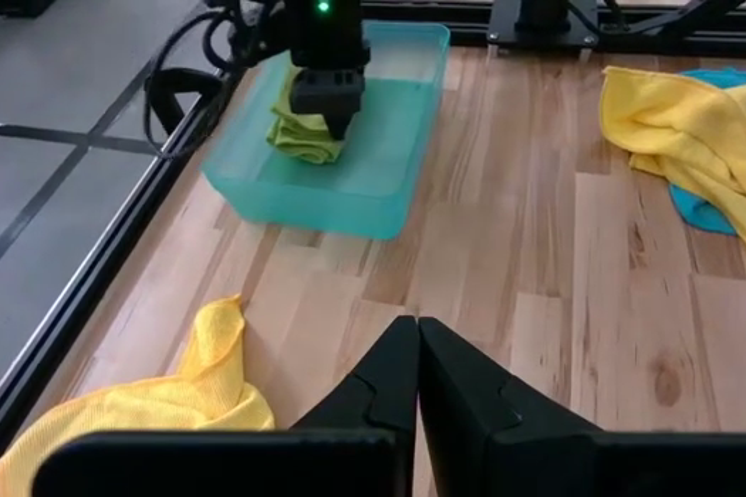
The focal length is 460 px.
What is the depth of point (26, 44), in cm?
260.3
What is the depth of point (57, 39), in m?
2.605
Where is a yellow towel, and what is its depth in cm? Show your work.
Pixel: (202, 398)
Edge pixels: (18, 440), (242, 365)
Size in the image = sqrt((242 - 18)^2 + (440 - 365)^2) = 236 px
Actual size ≈ 17.7 cm
Distance from the camera = focal length * actual size / size in the image = 460 * 17.7 / 236 = 34.5 cm
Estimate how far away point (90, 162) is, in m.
1.948
